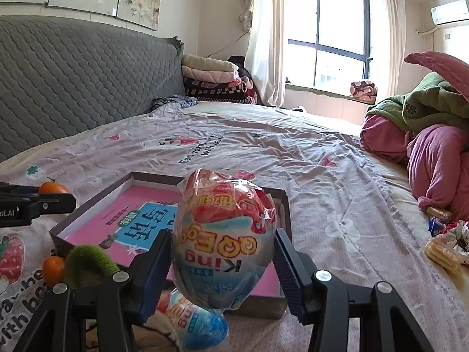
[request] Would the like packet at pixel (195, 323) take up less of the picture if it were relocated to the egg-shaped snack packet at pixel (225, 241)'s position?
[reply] No.
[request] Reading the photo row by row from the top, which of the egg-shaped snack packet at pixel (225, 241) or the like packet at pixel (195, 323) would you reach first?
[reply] The egg-shaped snack packet.
